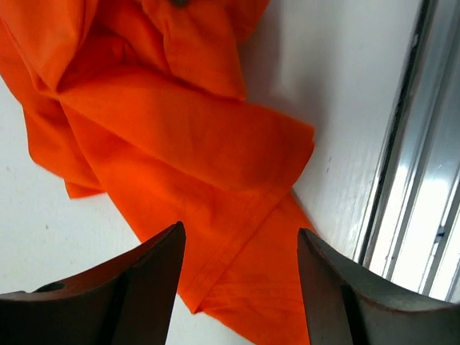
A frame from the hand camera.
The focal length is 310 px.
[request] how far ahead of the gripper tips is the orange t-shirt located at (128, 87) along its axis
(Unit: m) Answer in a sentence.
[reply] Only counting the approach direction, the orange t-shirt is forward of the fingertip plane by 0.097 m.
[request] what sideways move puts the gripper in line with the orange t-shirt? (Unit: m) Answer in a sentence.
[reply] The lateral move that lines the hand up with the orange t-shirt is 0.075 m left.
